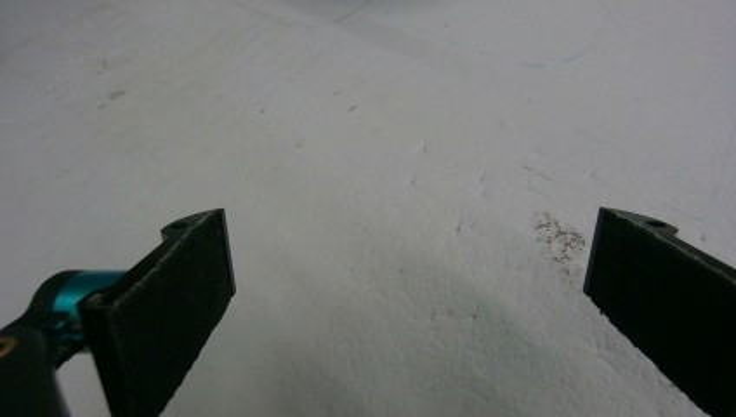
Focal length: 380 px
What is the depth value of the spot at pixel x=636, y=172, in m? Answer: about 0.149 m
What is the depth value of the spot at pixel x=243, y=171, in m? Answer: about 0.162 m
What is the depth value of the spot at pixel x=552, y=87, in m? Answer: about 0.181 m
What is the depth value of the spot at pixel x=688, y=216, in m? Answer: about 0.137 m
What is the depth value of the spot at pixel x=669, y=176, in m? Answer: about 0.148 m
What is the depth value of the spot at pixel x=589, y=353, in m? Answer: about 0.114 m
